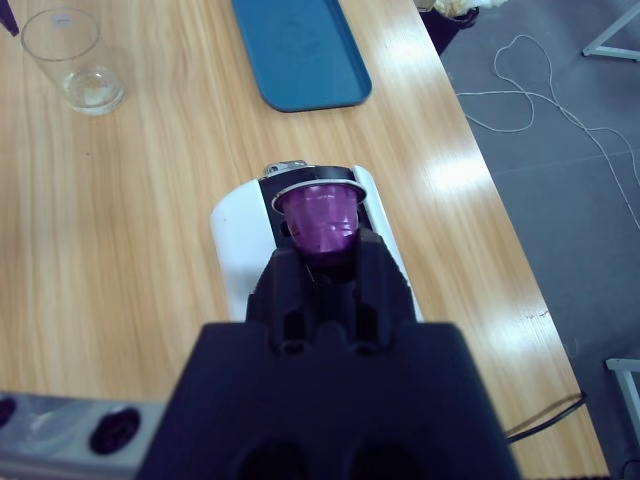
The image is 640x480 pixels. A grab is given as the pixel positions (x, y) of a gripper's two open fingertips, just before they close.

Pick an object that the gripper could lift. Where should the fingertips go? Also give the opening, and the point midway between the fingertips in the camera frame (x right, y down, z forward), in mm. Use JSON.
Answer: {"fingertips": [[36, 85], [123, 61]], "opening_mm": 87, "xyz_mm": [-258, -190, 301]}

